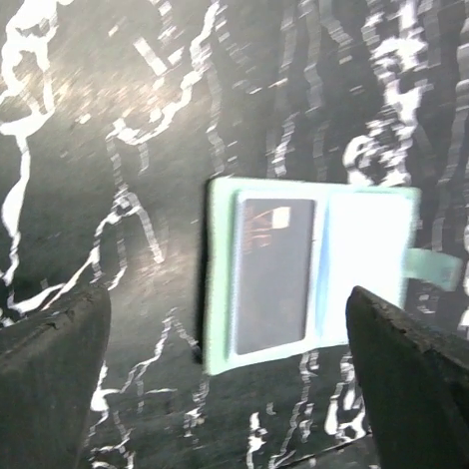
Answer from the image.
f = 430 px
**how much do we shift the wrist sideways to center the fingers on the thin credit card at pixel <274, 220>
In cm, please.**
2.5 centimeters right, more or less.

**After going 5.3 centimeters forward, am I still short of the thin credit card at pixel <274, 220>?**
Yes

